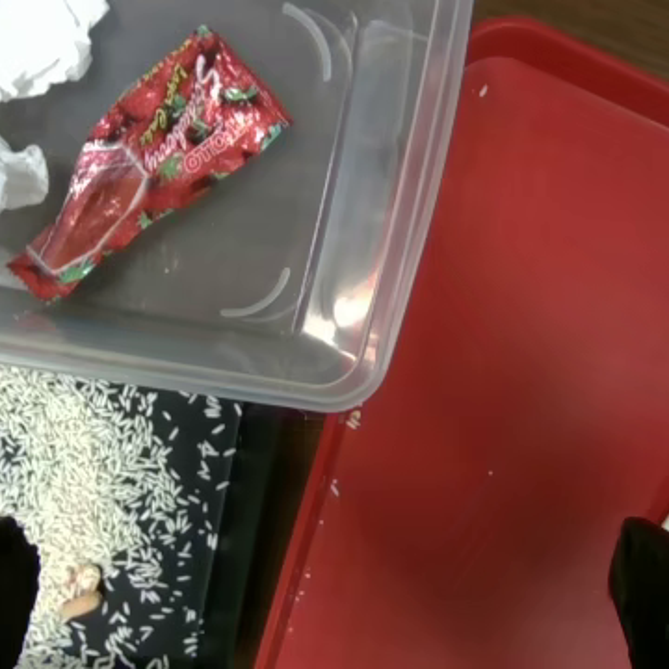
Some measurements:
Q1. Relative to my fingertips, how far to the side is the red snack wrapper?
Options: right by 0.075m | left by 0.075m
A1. left by 0.075m

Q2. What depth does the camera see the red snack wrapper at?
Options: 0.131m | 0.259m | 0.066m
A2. 0.259m

